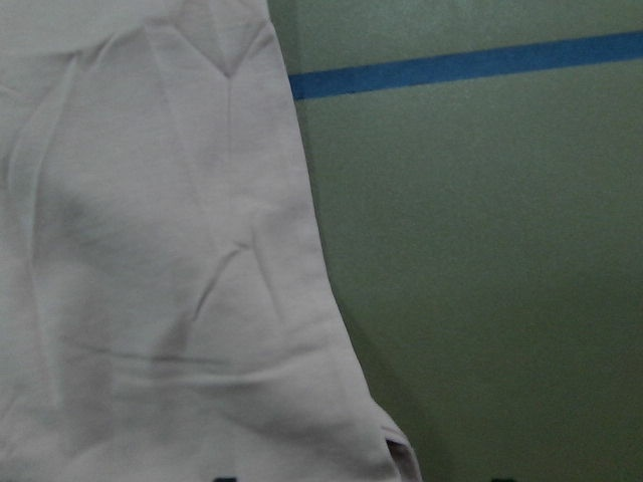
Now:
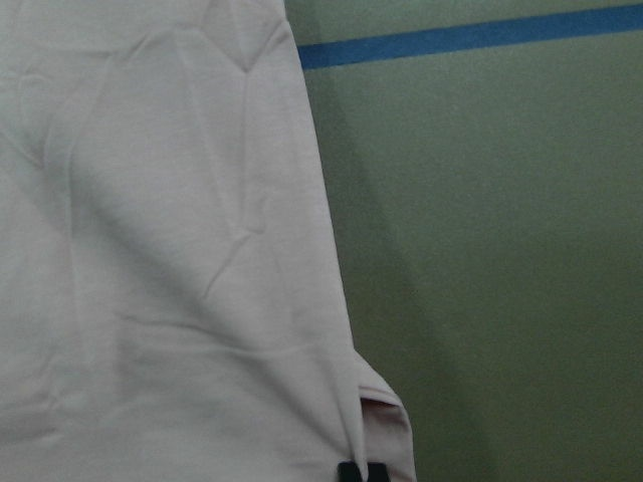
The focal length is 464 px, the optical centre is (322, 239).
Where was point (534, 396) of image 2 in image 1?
[569, 452]
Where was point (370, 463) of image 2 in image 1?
out of view
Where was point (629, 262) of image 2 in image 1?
out of view
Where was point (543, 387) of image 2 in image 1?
[578, 442]
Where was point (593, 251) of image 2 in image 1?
[629, 294]
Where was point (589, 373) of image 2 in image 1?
[627, 426]
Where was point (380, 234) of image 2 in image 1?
[398, 276]
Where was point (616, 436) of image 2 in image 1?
out of view
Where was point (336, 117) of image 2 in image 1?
[348, 149]
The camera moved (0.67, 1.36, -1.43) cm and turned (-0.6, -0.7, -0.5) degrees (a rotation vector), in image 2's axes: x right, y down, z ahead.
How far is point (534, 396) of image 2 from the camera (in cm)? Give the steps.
In image 1: (569, 452)
Lens distortion: small
With the camera's turn undone = (569, 452) rotated by (0.6, 0.7, 0.5) degrees = (573, 450)
Parallax in y = 450 − 396 = 54 px
Pixels from centre = 450 − 239 = 211 px
Depth = (focal length × move down − pixels from centre × move ahead) ÷ parallax = (464 × 1.36 − 211 × (-1.43)) ÷ 54 = (631.04 − (-301.73)) ÷ 54 = 932.77 ÷ 54 = 17.3 cm
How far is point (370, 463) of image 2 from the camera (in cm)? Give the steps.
In image 1: out of view, so can't triangulate
Estimated depth ≈ 15.3 cm
